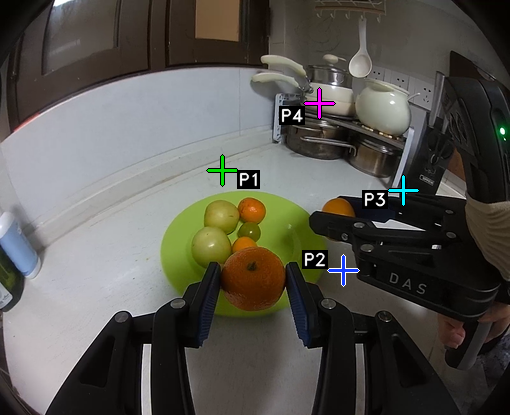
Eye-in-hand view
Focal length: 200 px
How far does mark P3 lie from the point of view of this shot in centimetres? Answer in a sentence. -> The distance between the lens and mark P3 is 41.0 centimeters.
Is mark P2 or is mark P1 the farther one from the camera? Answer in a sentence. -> As for mark P2 and mark P1, the farther away is mark P1.
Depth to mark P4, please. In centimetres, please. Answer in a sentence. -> Looking through the camera, mark P4 is about 44.0 centimeters away.
